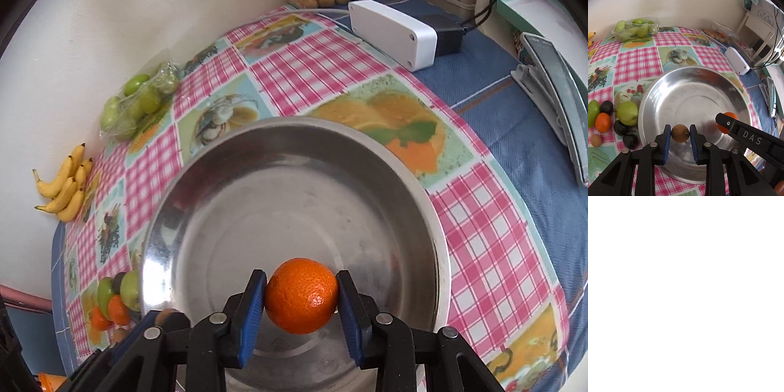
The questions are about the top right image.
- distance from the steel bowl seen at <655, 96> to pixel <708, 98> in cm? Just the number.
= 11.7
- For this image, determine the depth of the steel bowl seen at <655, 96>. I need it in cm. Just the number.
= 16.0
- depth from camera for pixel <643, 109>
I need it in cm. Just the number.
= 13.1
